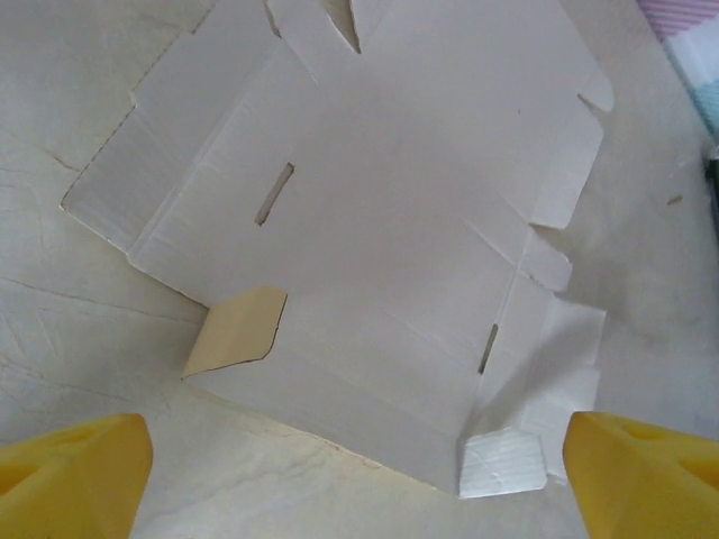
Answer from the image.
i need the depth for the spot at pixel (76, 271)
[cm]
18.8
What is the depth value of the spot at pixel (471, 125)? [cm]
32.7
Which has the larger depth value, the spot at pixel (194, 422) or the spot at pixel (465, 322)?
spot at pixel (465, 322)
